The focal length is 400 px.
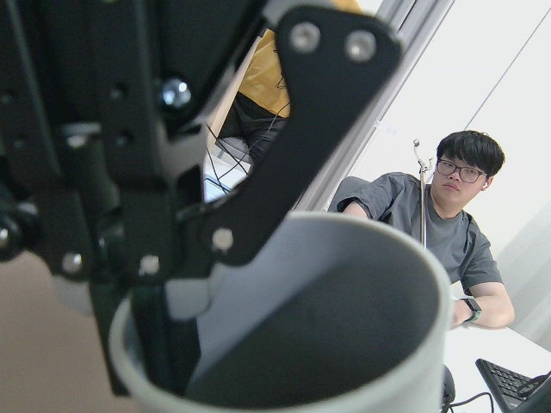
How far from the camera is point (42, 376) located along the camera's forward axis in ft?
1.21

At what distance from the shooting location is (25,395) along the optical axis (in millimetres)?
349

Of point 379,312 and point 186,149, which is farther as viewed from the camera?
point 379,312

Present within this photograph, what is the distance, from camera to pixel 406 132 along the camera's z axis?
7.693 ft

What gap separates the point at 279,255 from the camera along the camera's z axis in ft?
0.49

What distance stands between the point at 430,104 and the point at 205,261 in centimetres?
240.6

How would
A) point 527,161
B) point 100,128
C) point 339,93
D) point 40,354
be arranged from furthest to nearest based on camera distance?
point 527,161 → point 40,354 → point 100,128 → point 339,93

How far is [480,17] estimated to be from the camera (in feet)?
6.72

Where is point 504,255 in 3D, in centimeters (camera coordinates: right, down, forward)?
(138.0, 30.2, 240.5)

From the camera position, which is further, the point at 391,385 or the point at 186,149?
the point at 186,149

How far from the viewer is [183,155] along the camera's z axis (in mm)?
104

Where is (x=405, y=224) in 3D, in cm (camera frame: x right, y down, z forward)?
(41.7, 6.2, 129.4)

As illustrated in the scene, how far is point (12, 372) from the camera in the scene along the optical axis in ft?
1.18

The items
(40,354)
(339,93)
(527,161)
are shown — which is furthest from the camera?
(527,161)

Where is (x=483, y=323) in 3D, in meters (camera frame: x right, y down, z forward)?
(0.586, 0.334, 1.126)

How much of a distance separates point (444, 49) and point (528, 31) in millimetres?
400

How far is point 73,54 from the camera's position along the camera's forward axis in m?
0.10

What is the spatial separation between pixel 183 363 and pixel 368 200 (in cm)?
122.9

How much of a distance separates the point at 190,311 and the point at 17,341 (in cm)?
37.0

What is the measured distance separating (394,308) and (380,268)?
0.01m

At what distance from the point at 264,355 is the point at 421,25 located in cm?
39.7

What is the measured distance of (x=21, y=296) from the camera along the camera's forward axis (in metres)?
0.43

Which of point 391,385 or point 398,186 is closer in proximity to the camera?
point 391,385
